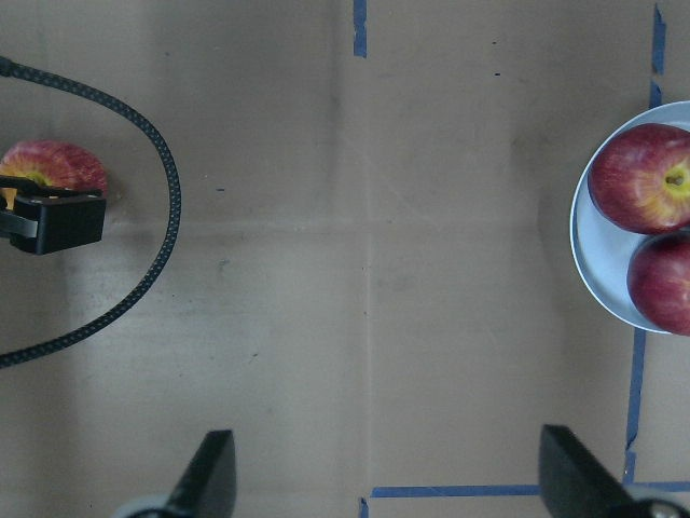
1. To blur out the apple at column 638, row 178 for privacy, which half of the image should I blur, right or left?
right
2. Which side of the frame, right or left, holds the apple?
right
